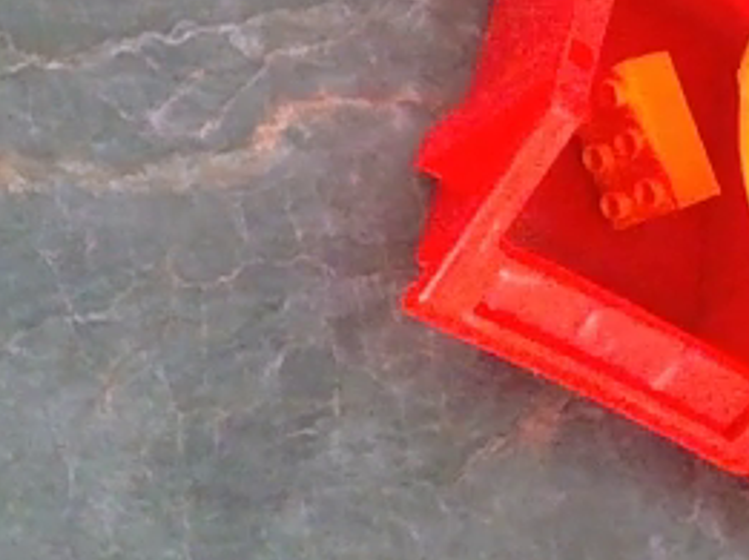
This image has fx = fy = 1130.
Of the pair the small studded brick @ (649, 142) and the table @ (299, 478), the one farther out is the small studded brick.
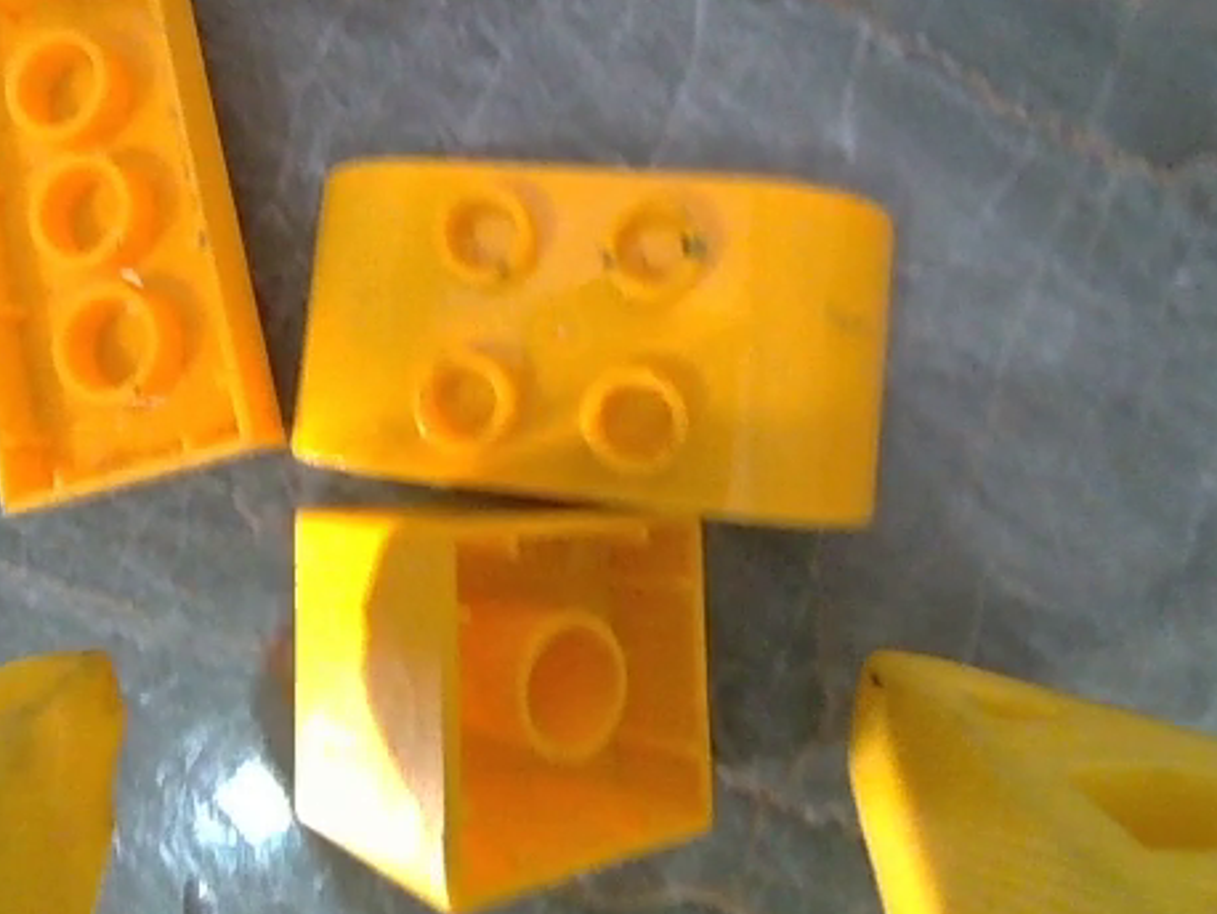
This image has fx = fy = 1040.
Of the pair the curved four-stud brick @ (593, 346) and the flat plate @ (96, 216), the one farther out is the flat plate.
